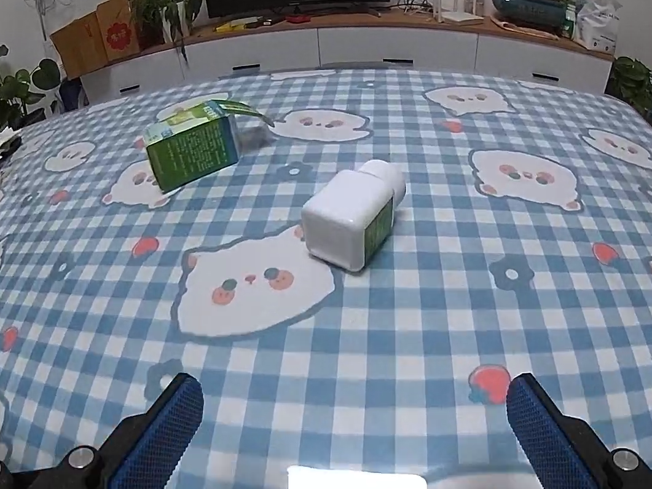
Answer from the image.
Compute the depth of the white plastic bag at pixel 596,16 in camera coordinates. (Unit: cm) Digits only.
96
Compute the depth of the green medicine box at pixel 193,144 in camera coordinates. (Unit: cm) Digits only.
28
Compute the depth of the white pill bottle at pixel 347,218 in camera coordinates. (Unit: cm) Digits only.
21
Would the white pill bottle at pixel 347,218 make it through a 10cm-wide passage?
Yes
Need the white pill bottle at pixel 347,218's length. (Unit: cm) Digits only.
8
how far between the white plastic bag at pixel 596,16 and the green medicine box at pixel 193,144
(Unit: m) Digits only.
1.50
